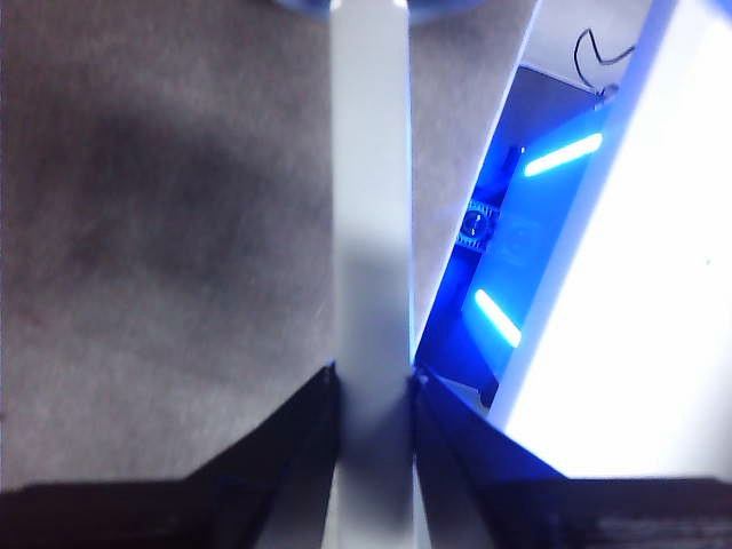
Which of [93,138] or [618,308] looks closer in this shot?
[93,138]

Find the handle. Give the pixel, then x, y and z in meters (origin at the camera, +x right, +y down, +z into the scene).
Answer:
[372, 228], at (-0.001, -0.010, 0.113)

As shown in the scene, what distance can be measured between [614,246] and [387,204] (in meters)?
0.146

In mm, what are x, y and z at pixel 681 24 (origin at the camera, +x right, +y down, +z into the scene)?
(124, -102, 210)

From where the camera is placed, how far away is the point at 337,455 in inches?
4.57

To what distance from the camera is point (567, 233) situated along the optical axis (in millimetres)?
234

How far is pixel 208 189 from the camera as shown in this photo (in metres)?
0.204

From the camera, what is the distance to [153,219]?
0.204 metres

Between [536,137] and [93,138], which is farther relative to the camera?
[536,137]

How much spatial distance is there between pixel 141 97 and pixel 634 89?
0.200m

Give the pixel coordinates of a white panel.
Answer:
(641, 286)

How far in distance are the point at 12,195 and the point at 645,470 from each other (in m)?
0.290

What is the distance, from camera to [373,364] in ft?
0.376

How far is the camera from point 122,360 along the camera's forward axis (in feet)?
0.693

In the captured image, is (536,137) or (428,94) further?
(536,137)

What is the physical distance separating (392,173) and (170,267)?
0.129 m

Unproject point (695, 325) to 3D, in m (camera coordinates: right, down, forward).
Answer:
(0.139, 0.022, 0.226)

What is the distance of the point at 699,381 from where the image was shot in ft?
0.757

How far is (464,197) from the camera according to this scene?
0.213 m
